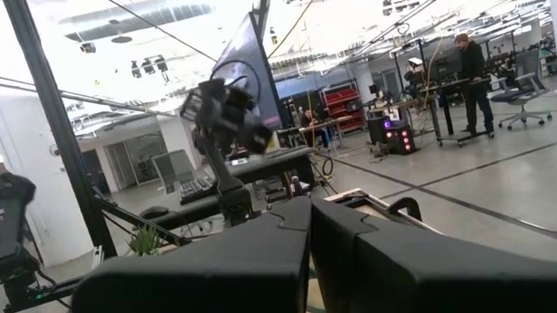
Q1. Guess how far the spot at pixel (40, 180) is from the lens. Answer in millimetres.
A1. 4017 mm

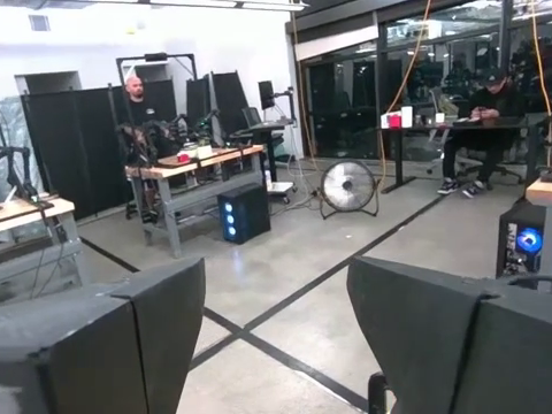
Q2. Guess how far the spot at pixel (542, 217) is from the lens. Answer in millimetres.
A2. 2213 mm

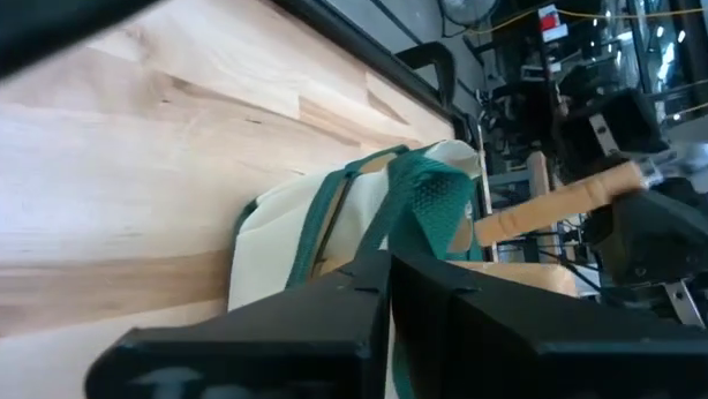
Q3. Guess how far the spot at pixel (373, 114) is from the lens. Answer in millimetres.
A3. 425 mm

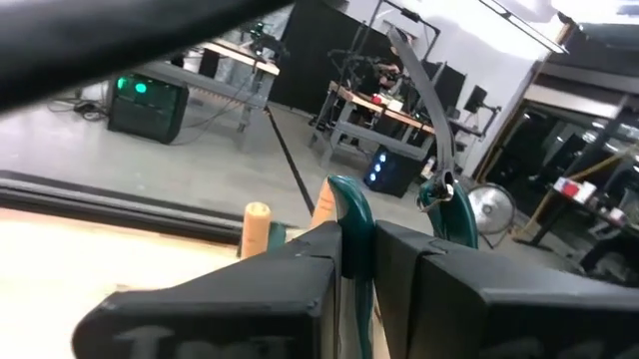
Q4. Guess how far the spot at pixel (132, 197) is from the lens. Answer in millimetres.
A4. 1797 mm

